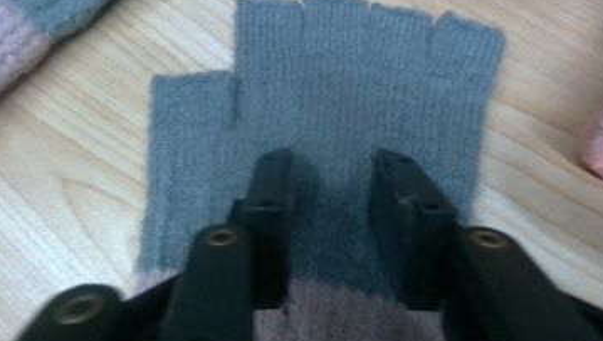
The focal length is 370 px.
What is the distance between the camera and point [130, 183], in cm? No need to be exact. 12 cm
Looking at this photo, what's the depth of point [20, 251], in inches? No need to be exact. 4 in
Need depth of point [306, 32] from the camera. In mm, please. 113 mm
